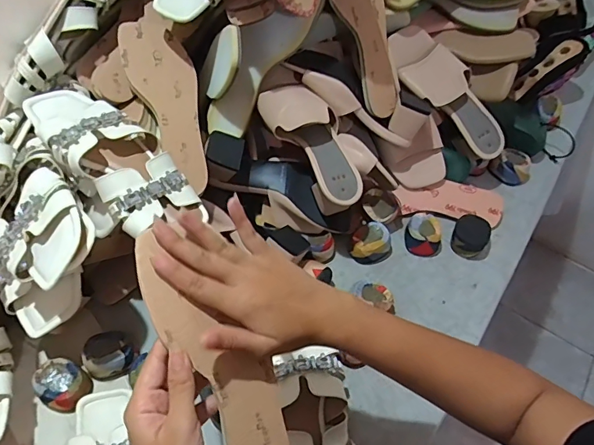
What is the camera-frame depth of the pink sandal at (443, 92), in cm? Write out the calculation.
Opposite edges: (390, 35), (504, 147)
True size across the view: about 24.2 cm
Size in pixels = sqrt((504 - 390)^2 + (147 - 35)^2) = 160 px
Focal length: about 440 px
Distance from the camera = focal length * true size / size in pixels = 440 * 24.2 / 160 = 66.5 cm
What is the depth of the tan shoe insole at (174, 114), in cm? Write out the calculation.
Opposite edges: (123, 23), (205, 187)
True size across the view: about 23.6 cm
Size in pixels = sqrt((205 - 123)^2 + (187 - 23)^2) = 183 px
Distance from the camera = focal length * true size / size in pixels = 440 * 23.6 / 183 = 56.7 cm
